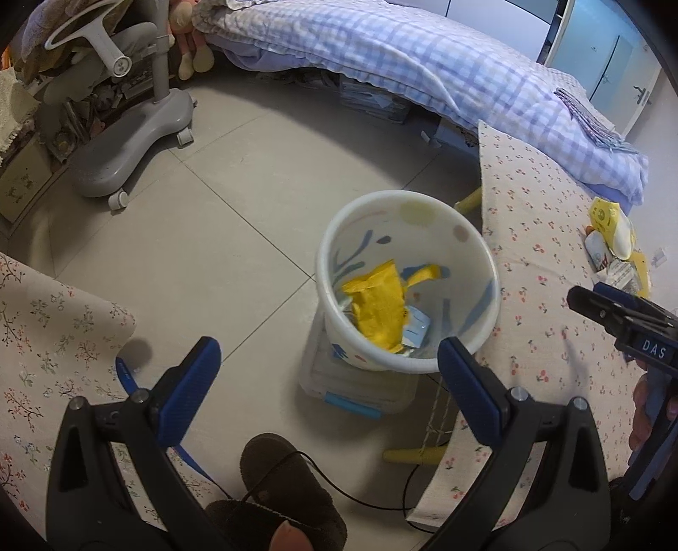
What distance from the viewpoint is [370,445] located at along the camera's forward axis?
406 mm

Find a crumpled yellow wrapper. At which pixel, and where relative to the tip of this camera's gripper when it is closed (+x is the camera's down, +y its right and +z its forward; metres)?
(377, 305), offset (0.011, 0.058, 0.174)

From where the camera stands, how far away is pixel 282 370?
1.516ft

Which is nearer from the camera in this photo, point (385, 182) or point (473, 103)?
point (473, 103)

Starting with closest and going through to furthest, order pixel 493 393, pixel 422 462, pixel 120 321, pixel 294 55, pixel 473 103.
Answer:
pixel 493 393 → pixel 422 462 → pixel 120 321 → pixel 473 103 → pixel 294 55

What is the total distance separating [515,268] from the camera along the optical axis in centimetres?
23.3

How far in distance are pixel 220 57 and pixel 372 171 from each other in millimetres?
1064

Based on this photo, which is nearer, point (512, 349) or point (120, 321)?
point (512, 349)

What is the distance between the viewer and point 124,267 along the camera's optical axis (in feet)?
1.72

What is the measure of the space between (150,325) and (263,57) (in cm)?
95.9

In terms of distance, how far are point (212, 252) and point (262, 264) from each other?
0.422 ft

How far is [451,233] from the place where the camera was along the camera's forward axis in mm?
276

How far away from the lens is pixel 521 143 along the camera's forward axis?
0.36m

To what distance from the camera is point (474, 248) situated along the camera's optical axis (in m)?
0.25

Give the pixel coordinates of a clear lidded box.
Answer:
(356, 390)

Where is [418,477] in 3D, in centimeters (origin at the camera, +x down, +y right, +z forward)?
(42.3, 17.9, 37.4)

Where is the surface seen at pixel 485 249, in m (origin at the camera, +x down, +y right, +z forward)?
(-0.019, 0.166, 0.241)

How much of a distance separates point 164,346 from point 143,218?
377mm

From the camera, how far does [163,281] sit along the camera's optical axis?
0.52 metres
